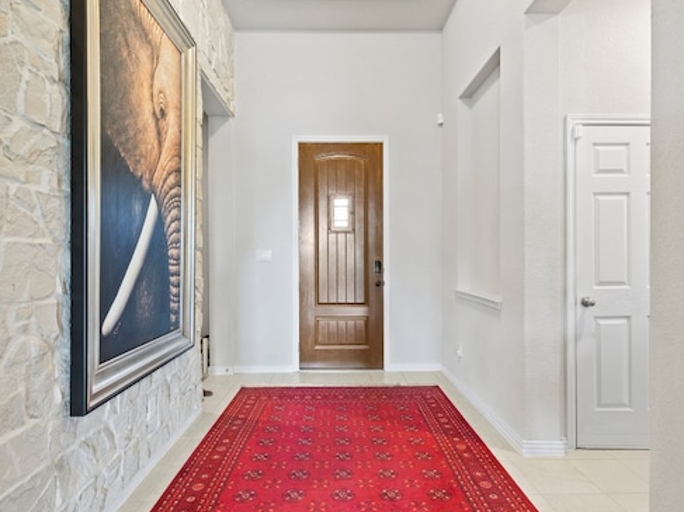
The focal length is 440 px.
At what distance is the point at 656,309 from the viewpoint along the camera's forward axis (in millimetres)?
1411

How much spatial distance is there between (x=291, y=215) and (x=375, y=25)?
6.64ft

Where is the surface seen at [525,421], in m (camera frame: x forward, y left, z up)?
(2.52, -1.06, -0.96)

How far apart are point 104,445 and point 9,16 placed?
5.41ft

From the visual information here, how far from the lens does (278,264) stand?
4.36 metres

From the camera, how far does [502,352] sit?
288 cm

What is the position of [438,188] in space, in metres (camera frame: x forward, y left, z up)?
(4.41, -0.97, 0.68)

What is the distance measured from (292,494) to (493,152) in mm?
2621

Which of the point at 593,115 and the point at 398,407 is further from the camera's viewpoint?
the point at 398,407

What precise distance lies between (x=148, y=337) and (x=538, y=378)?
2.14 meters

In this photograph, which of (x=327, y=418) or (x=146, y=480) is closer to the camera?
(x=146, y=480)

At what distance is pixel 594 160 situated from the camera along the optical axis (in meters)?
2.64

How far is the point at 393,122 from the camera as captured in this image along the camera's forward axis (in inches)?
174

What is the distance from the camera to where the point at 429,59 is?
14.5 ft

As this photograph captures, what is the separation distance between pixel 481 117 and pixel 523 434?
2373mm

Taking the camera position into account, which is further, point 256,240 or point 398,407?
point 256,240

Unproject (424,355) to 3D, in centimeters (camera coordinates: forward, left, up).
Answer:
(440, -83, -100)

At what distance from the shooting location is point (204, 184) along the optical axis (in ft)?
14.4

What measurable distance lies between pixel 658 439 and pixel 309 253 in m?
3.36

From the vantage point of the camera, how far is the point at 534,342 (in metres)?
2.52

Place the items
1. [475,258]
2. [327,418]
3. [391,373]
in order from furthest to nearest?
[391,373] → [475,258] → [327,418]

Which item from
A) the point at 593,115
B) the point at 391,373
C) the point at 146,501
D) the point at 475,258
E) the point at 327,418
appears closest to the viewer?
the point at 146,501

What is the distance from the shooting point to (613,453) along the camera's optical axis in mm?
2565
